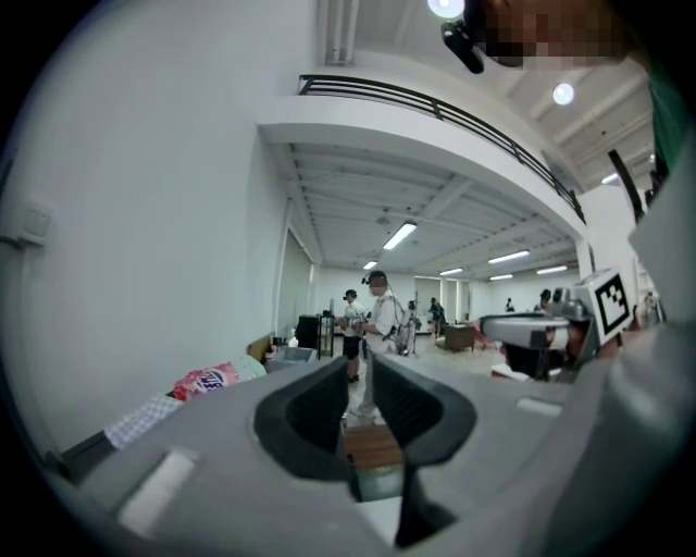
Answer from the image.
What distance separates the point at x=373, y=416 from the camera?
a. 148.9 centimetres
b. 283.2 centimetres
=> a
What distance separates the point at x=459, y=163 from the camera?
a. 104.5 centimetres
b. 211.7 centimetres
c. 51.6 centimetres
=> a
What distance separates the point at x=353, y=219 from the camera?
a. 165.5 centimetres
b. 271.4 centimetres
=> b
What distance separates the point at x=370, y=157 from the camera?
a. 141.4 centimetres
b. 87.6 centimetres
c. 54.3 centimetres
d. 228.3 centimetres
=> a
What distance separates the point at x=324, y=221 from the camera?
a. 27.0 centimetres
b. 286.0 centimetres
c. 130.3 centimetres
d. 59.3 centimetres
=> b
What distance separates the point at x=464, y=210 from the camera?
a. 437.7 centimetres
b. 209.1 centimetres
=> b
